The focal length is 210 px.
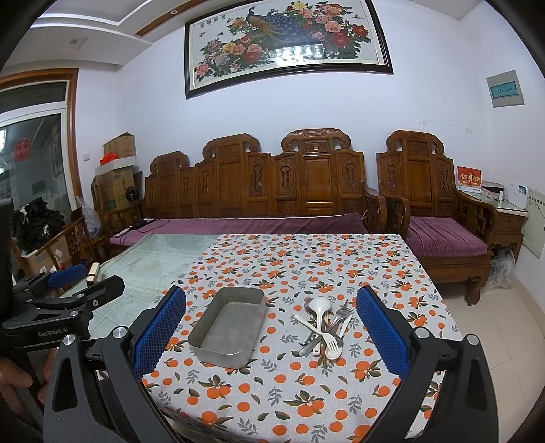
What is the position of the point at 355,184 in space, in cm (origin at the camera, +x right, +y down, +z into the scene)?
(61.1, -33.3, 141.4)

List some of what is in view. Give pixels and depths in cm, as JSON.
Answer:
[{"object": "metal tray", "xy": [228, 327], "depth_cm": 45.2}, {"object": "bench", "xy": [250, 226], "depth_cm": 143.9}, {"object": "utensils", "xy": [324, 327], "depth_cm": 42.2}]

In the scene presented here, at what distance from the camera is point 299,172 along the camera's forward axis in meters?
1.520

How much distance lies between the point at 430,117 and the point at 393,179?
2.182ft

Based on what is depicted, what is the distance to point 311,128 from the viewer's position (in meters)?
1.447

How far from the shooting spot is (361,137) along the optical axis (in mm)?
1362

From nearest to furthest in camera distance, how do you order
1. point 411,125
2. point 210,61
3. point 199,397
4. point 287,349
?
point 199,397
point 287,349
point 411,125
point 210,61

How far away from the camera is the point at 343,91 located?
1275 mm

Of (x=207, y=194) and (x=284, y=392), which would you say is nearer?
(x=284, y=392)

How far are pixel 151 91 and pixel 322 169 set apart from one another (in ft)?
6.533

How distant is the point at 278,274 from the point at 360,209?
1.025 meters

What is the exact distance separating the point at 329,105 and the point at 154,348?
1690 mm

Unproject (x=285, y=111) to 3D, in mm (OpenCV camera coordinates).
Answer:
(109, -923, 1450)

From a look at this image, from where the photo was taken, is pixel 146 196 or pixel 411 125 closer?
pixel 411 125

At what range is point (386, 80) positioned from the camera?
3.718ft

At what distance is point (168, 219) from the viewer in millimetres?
1847

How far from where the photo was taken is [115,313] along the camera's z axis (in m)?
0.490

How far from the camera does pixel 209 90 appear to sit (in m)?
1.507
